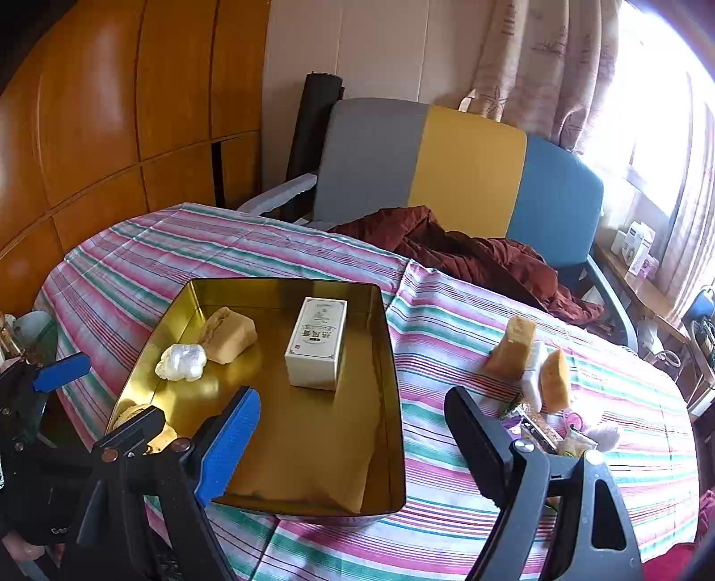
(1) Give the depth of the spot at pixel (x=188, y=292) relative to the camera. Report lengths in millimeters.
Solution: 345 mm.
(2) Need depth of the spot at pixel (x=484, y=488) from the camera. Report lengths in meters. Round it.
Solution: It's 0.07 m away.
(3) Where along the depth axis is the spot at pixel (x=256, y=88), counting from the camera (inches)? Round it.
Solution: Around 39 in.
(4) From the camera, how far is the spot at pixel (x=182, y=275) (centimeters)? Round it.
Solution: Depth: 44 cm.
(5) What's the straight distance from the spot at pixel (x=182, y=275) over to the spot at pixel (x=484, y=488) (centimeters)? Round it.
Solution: Approximately 53 cm.
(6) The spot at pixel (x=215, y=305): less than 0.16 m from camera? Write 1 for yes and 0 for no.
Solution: 0
